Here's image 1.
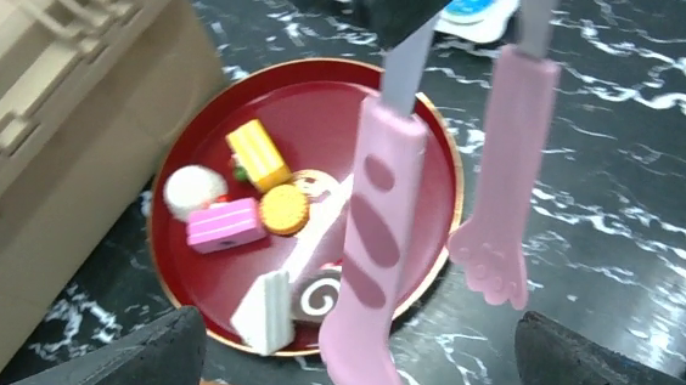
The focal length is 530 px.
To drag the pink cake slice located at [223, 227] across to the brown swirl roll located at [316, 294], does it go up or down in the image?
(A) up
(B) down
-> B
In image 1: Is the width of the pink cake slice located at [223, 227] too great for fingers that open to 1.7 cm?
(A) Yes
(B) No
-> A
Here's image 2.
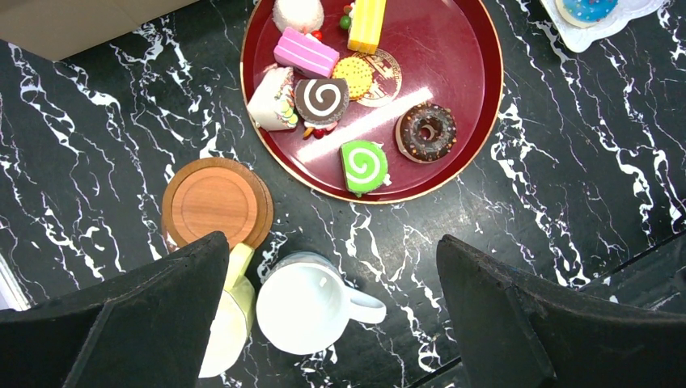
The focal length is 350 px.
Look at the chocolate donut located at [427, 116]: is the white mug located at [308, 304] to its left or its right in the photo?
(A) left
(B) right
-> A
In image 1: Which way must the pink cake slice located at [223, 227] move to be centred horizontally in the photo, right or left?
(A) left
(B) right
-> B
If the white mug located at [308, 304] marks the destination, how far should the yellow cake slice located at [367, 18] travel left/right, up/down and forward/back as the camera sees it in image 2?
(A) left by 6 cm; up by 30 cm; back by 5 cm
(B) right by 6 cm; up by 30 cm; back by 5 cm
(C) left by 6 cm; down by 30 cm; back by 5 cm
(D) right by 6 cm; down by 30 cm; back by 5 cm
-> C
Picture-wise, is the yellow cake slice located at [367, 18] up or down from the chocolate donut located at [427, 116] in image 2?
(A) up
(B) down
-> A
